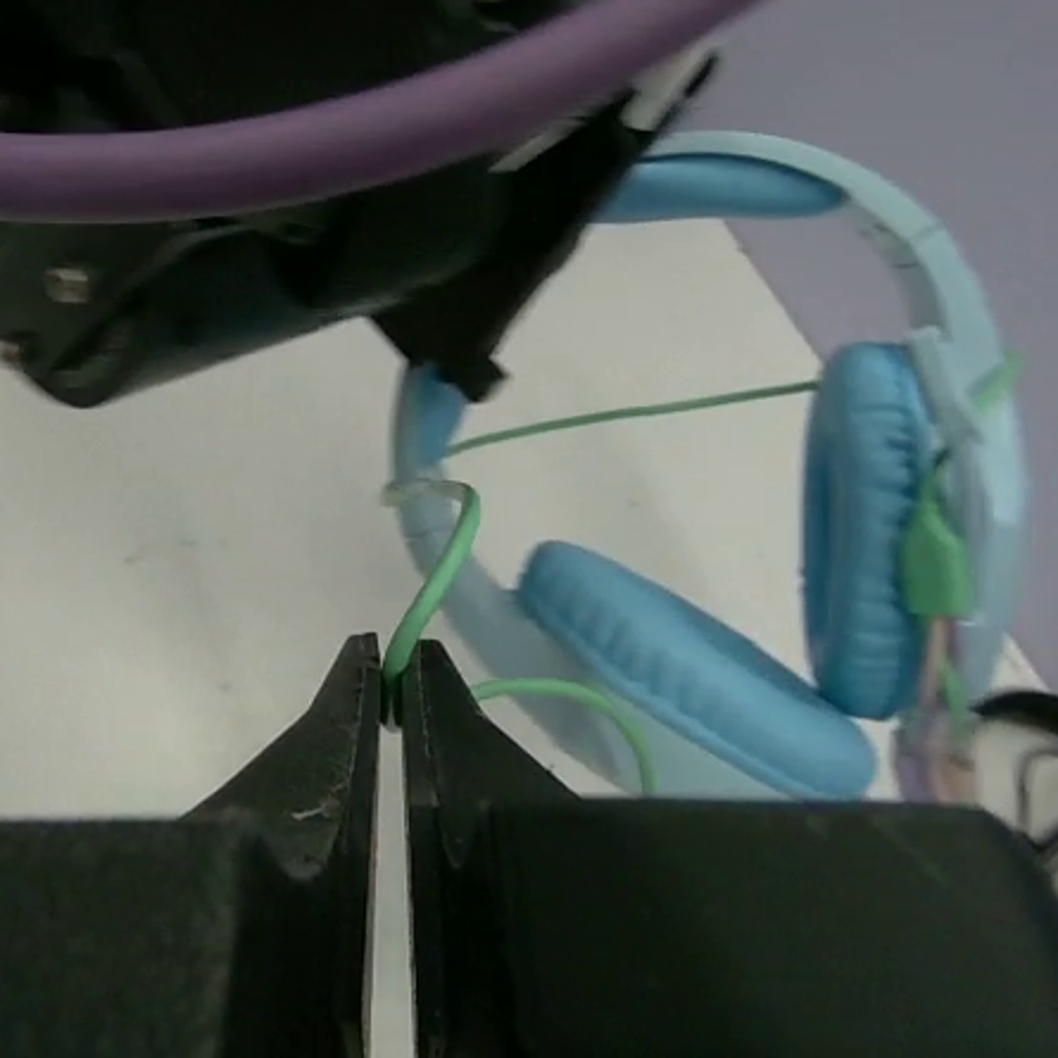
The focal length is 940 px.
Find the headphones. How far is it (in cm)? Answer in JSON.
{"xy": [916, 486], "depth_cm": 25.3}
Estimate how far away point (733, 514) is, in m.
0.669
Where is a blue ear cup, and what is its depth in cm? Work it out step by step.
Pixel: (868, 426)
Edge pixels: (856, 714), (873, 346)
Size in the image = √((873 - 856)² + (714 - 346)²) = 368 px
Physical size ≈ 10.7 cm
Depth = focal length × physical size / size in the image = 940 × 10.7 / 368 = 27.3 cm
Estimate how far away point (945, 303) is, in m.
0.253
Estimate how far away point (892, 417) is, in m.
0.258
